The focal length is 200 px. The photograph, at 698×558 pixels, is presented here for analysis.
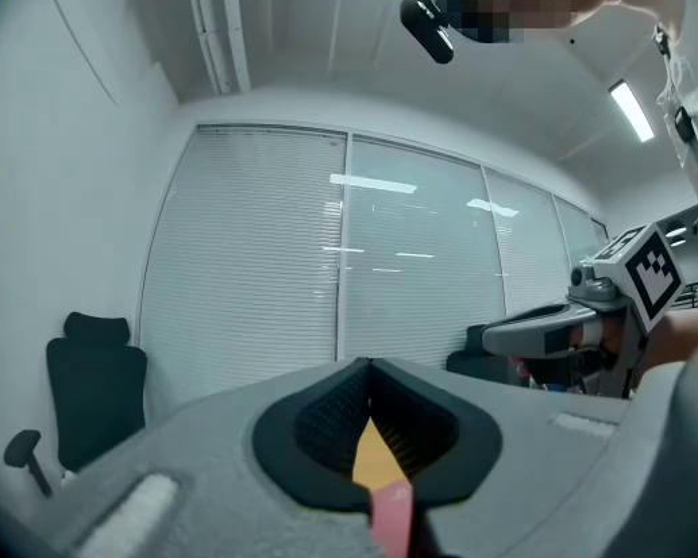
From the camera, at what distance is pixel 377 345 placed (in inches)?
39.58

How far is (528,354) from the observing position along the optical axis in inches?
5.17

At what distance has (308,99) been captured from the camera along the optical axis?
115.6 cm

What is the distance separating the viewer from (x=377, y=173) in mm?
1150

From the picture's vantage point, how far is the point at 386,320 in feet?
3.378

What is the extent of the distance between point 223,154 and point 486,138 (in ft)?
7.071

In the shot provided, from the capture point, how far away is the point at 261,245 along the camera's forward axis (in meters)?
0.989

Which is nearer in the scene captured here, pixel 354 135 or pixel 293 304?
pixel 293 304

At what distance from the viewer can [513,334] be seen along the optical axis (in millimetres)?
143

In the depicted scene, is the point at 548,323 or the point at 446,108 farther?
the point at 446,108

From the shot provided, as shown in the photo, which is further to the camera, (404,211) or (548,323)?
(404,211)

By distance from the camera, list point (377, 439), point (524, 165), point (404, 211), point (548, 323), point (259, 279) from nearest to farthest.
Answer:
point (548, 323)
point (377, 439)
point (259, 279)
point (404, 211)
point (524, 165)

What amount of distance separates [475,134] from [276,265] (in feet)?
6.468

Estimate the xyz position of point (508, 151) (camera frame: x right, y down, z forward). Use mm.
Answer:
(1543, -1219, 1426)

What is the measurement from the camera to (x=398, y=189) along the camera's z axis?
1.154 meters

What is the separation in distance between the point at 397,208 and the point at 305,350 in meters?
0.920

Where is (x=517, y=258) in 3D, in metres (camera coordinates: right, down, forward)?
(1.260, -0.132, 1.241)

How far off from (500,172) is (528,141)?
1056mm

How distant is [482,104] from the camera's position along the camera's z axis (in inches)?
57.66

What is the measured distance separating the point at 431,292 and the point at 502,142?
1789 mm

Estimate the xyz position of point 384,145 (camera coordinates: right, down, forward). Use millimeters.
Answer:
(228, -901, 1194)

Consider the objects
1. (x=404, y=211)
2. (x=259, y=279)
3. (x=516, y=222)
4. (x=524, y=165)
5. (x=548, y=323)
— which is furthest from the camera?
(x=524, y=165)

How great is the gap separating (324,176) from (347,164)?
0.165 meters
